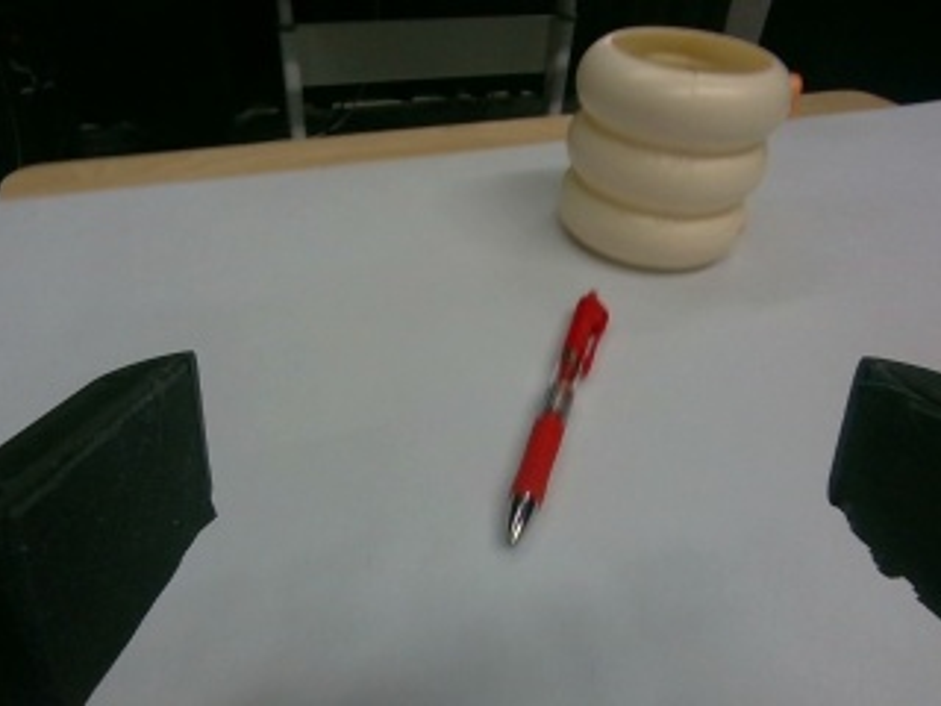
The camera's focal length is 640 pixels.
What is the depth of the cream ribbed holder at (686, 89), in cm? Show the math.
Actual size ≈ 9.7 cm
Edge pixels: (568, 134), (766, 162)
Size in pixels = √((766 - 568)² + (162 - 134)²) = 200 px
Depth = focal length × actual size / size in pixels = 640 × 9.7 / 200 = 31.0 cm
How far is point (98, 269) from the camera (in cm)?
32.1
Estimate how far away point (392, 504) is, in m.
0.222
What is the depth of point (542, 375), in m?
0.277
